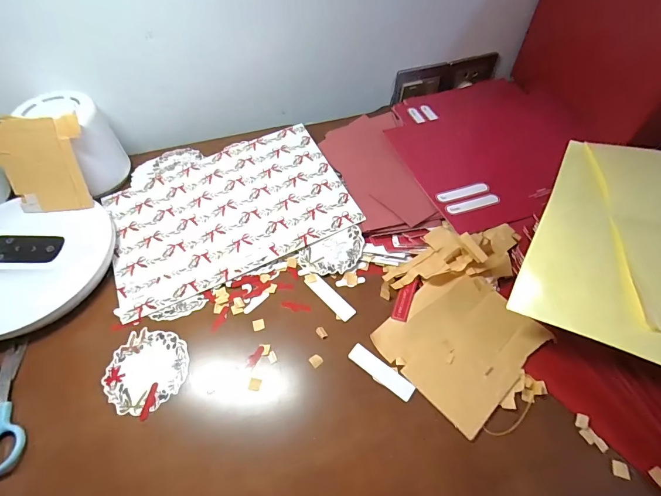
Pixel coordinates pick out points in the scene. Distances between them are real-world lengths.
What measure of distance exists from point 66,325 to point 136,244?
0.10 meters

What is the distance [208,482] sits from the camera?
0.26 metres

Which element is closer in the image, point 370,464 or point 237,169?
point 370,464

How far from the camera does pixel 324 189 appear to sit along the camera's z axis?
0.41 m

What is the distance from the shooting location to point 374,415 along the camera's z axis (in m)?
0.28

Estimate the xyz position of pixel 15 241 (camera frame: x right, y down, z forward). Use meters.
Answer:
(-0.307, -0.007, 0.347)

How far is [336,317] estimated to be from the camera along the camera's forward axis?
0.33 metres

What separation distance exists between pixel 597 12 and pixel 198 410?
0.64 meters

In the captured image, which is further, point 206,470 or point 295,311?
point 295,311

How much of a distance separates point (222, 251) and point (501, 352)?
28.2 cm

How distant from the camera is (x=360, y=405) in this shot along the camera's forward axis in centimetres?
29.0

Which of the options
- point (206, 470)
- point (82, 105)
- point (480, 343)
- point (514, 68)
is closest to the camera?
point (206, 470)

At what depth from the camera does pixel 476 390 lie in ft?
0.96

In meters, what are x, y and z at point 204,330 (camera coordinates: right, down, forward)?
(-0.116, 0.076, 0.326)

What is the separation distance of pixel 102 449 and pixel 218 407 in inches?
3.50

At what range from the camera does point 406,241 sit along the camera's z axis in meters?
0.37

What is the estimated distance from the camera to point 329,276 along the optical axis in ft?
1.18

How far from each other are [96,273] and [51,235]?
0.203 feet

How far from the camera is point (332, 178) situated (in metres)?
0.41

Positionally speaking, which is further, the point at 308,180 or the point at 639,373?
the point at 308,180

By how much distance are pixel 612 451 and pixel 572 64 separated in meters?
0.49

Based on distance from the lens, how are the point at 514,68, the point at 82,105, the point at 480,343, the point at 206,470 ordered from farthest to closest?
1. the point at 514,68
2. the point at 82,105
3. the point at 480,343
4. the point at 206,470

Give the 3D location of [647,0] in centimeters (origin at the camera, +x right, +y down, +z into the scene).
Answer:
(35.5, -27.7, 39.9)
